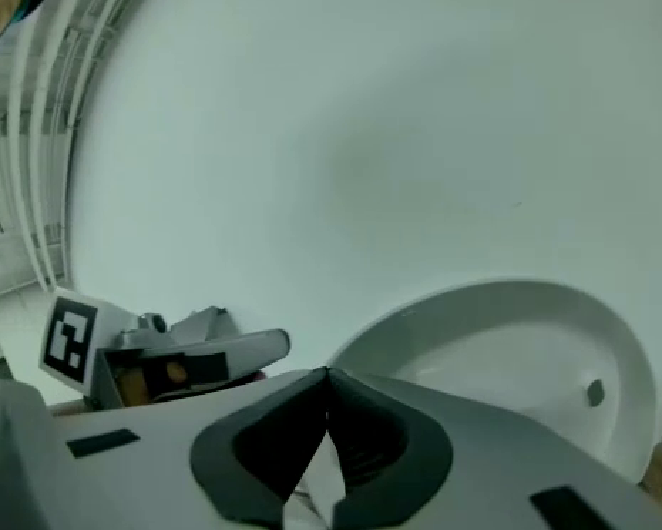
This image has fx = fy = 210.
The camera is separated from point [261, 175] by 14.4 inches.
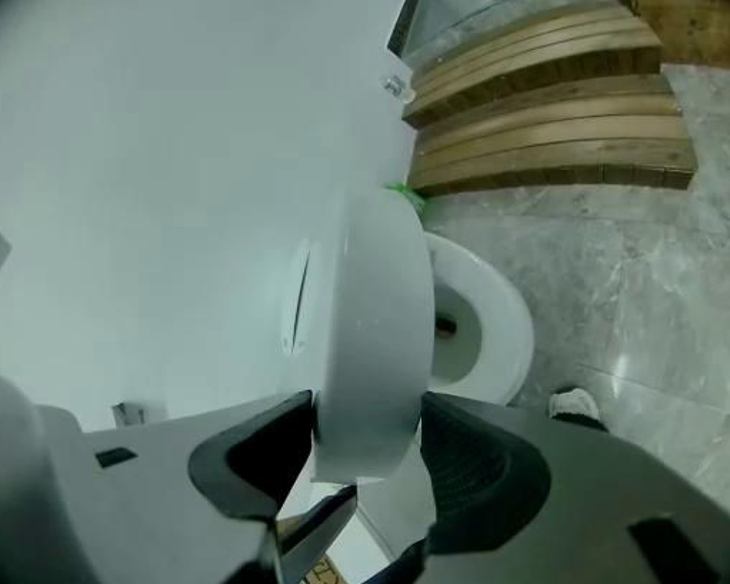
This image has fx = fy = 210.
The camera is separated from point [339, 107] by 26.4 inches.
